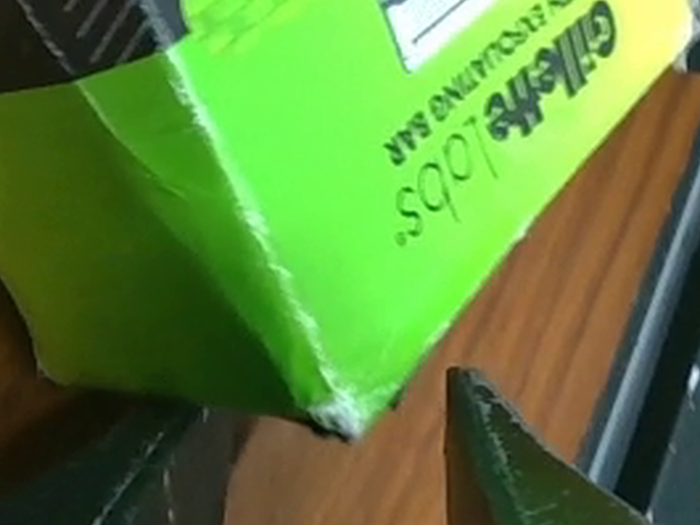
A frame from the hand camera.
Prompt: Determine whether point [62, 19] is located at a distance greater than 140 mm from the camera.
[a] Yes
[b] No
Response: b

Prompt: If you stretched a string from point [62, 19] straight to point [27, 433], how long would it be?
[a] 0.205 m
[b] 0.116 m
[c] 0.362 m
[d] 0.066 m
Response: d

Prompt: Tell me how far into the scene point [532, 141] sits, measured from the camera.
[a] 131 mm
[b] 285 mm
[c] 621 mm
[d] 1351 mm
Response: a

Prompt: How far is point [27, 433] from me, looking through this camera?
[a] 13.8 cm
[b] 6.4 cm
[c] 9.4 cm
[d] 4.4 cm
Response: a

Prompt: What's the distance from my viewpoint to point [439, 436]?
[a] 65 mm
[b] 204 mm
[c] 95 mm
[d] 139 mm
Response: b

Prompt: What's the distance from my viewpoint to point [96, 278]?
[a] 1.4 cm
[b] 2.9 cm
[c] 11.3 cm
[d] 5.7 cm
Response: c

